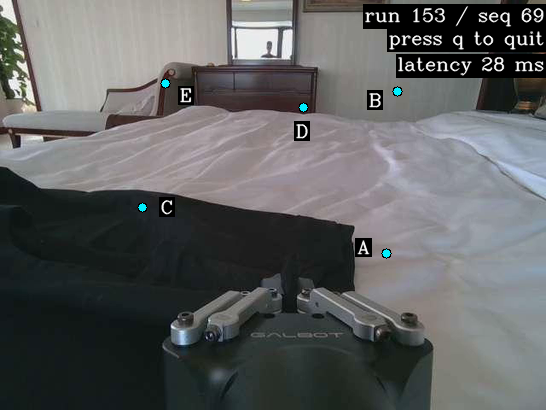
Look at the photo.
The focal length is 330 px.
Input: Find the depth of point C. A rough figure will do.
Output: Around 433 mm.
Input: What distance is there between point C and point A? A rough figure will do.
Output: 307 mm or so.
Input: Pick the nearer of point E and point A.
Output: Point A is closer to the camera.
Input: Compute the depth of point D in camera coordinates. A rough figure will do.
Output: Point D sits about 3058 mm away.
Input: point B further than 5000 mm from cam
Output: No
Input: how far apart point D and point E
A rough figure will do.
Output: Somewhere around 1241 mm.
